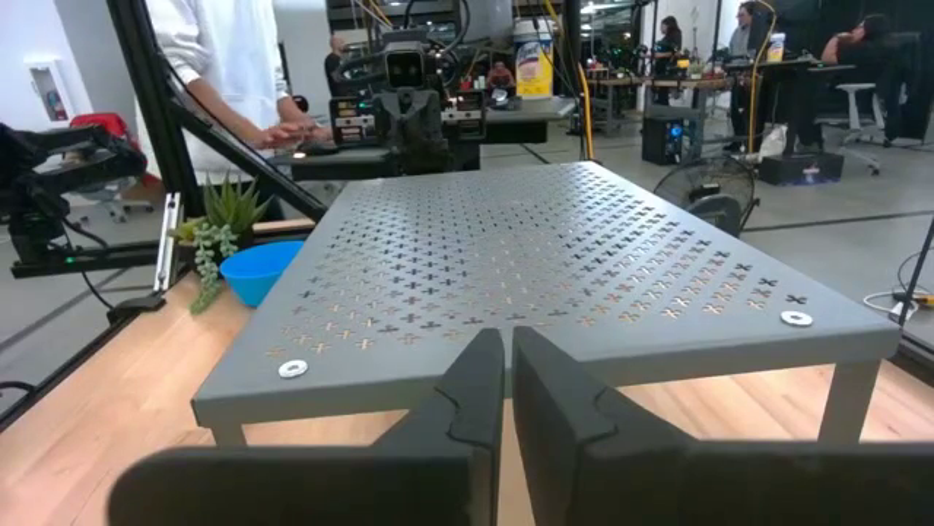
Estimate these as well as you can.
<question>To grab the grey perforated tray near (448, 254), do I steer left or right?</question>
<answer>left</answer>
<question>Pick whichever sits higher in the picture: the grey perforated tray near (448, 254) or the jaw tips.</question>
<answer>the grey perforated tray near (448, 254)</answer>
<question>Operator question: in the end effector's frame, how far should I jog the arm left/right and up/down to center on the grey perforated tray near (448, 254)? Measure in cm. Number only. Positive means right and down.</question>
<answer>(-1.9, 2.4)</answer>
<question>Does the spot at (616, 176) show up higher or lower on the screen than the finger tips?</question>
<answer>higher</answer>
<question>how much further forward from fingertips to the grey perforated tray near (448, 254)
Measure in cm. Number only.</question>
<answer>13.6</answer>
